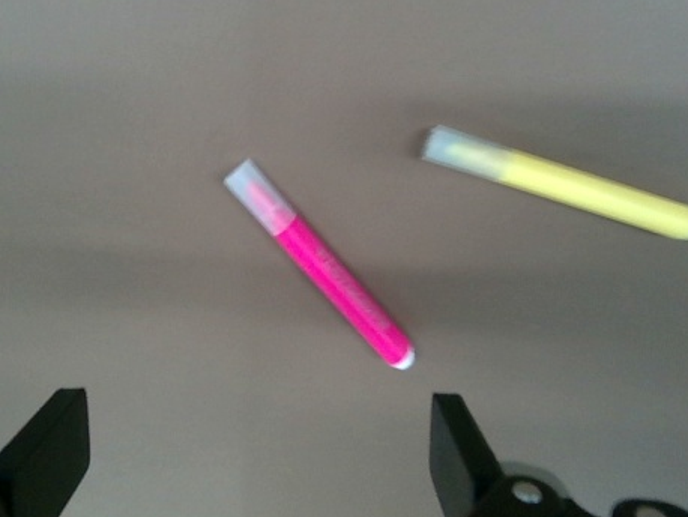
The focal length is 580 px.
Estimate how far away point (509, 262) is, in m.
0.29
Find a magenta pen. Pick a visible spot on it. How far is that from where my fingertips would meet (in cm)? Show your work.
Where the fingertips would meet: pixel (265, 405), depth ≈ 16.4 cm
Magenta pen: pixel (248, 184), depth ≈ 27.7 cm
Ahead = object depth - fingertip depth = 27.7 - 16.4 = 11.3 cm
Right of the fingertips ≈ -1.6 cm
Down from the fingertips ≈ -6.4 cm
Distance = √(ahead² + right² + down²) = √(11.3² + (-1.6)² + (-6.4)²) = 13.1 cm
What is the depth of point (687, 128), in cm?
26.1
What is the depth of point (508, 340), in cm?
30.0
